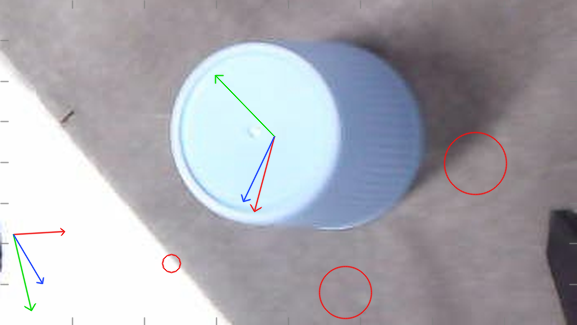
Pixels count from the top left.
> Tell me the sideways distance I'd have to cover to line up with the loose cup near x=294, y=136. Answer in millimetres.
Right 6 mm.
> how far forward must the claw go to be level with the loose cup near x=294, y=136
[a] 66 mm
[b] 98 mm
b
